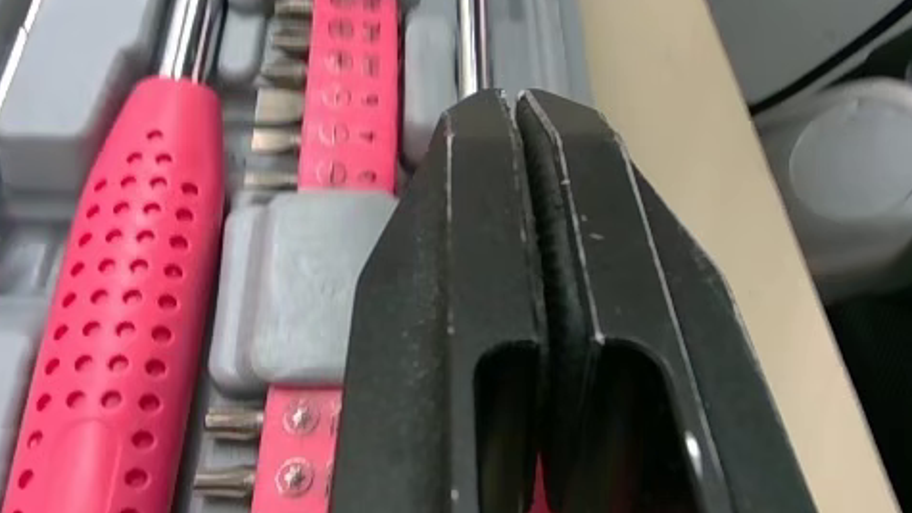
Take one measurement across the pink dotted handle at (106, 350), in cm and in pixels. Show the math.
Actual size ≈ 2.1 cm
Edges: (43, 338), (197, 369)
Apparent size = sqrt((197 - 43)^2 + (369 - 338)^2) = 157 px
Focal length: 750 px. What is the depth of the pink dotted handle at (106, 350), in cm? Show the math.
Depth = focal length * actual size / apparent size = 750 * 2.1 / 157 = 10.0 cm
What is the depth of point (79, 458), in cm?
9.3
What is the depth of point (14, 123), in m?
0.121
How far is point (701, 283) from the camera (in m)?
0.064
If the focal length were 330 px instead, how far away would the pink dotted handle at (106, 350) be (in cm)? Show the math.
Depth = focal length * actual size / apparent size = 330 * 2.1 / 157 = 4.4 cm
